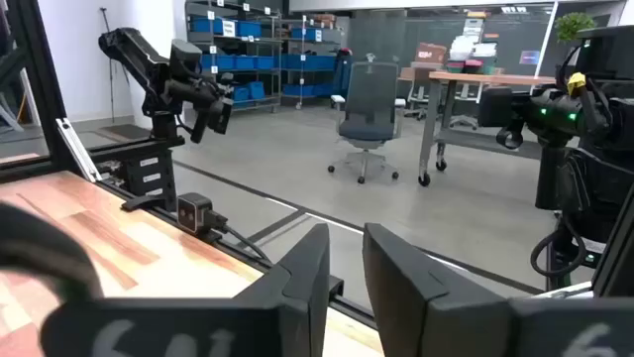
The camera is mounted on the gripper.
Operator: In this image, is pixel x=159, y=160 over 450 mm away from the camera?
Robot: Yes.
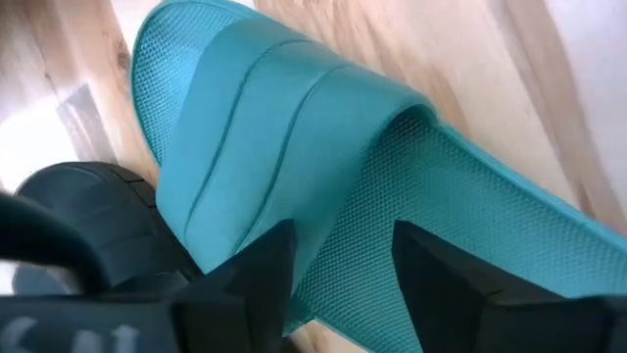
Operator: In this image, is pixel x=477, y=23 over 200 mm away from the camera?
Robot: No.
